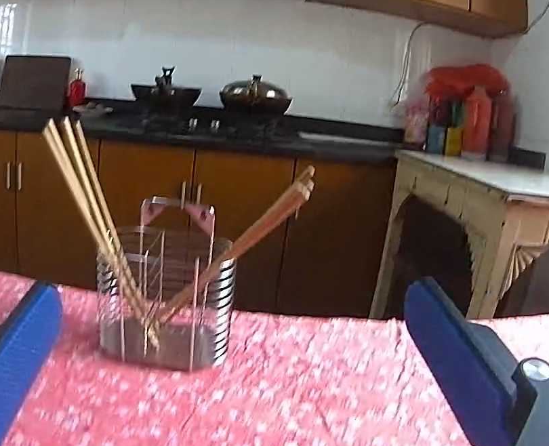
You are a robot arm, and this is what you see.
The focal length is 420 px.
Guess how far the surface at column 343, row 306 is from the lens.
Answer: 67.6 inches
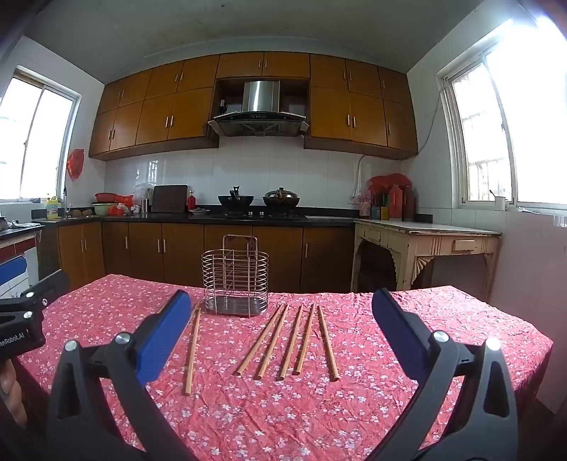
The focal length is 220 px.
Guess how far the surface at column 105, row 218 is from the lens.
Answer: 59.8 inches
